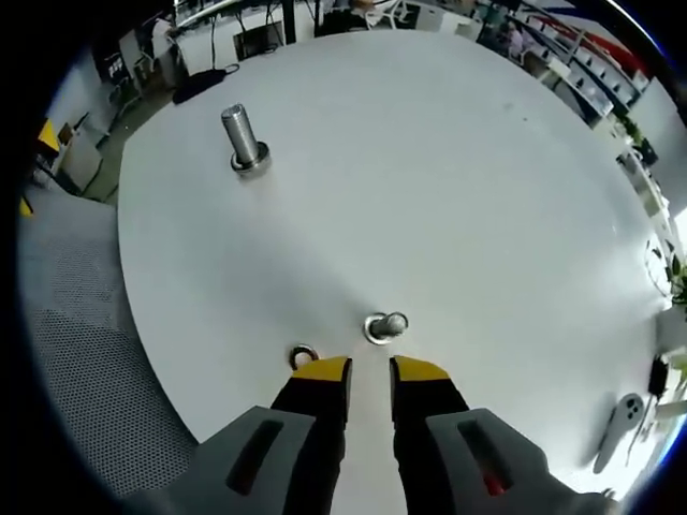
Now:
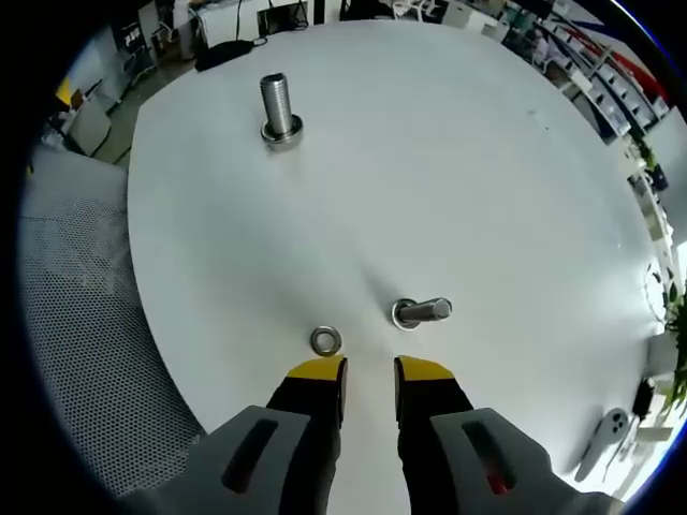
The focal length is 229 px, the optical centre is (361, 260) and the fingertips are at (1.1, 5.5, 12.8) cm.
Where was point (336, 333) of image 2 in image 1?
[313, 351]
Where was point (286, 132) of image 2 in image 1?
[253, 160]
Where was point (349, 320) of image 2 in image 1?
[325, 337]
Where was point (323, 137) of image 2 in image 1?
[292, 160]
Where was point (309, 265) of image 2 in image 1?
[284, 287]
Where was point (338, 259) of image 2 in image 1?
[311, 278]
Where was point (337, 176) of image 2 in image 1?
[306, 197]
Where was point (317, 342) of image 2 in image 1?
[295, 361]
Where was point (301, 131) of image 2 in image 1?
[268, 157]
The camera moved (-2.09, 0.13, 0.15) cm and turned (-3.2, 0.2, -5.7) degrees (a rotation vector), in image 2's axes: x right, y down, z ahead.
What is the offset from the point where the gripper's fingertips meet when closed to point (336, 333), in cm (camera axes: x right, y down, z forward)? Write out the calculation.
In image 1: (313, 351)
Lens distortion: too large to triangulate
Depth ≈ 13.8 cm
Right of the camera ≈ -1.6 cm
Down from the camera ≈ 4.6 cm
Offset = (right, down, depth) - fingertips = (-1.6, 4.6, 13.8) - (1.1, 5.5, 12.8) = (-2.7, -0.9, 1.0) cm
Is that point where the fingertips would close? maybe
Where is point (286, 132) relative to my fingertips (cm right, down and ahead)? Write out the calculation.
In image 1: (253, 160)
Lens distortion: too large to triangulate
Depth ≈ 15.7 cm
Right of the camera ≈ -6.1 cm
Down from the camera ≈ -10.4 cm
Offset = (right, down, depth) - fingertips = (-6.1, -10.4, 15.7) - (1.1, 5.5, 12.8) = (-7.2, -15.9, 2.9) cm
Is that point where the fingertips would close? no
